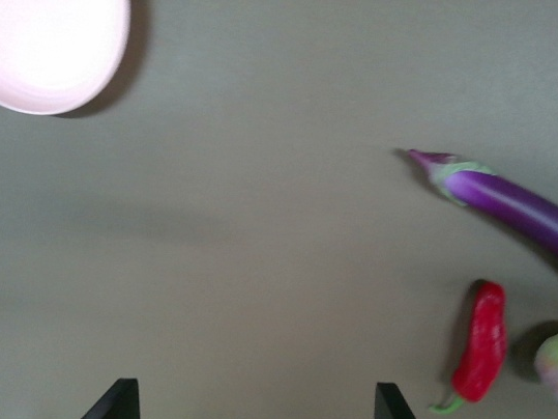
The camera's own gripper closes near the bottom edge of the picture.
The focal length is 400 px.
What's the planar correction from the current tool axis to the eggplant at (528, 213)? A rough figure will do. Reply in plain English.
Just 224 mm to the right and 81 mm up.
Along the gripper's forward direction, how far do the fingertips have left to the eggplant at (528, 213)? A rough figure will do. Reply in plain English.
Roughly 190 mm.
